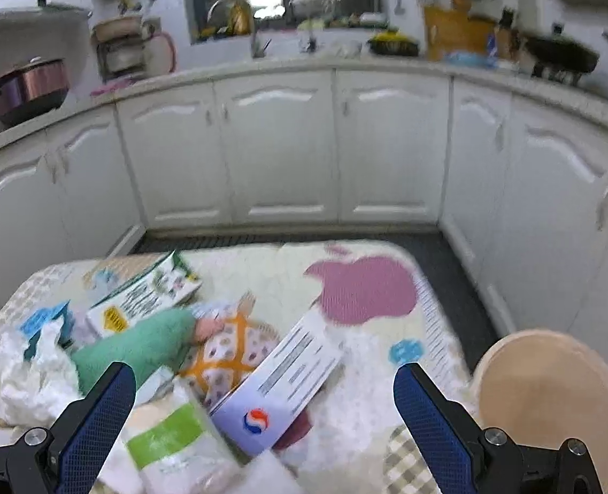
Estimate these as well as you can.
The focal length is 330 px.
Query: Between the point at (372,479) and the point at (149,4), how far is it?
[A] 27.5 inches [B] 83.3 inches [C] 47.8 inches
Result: B
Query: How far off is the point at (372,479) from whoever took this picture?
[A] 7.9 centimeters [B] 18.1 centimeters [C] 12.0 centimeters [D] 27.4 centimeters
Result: B
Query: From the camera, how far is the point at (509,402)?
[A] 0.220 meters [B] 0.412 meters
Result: B
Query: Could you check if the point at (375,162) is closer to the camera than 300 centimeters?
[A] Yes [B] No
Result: A
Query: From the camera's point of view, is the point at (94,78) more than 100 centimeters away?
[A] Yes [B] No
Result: A
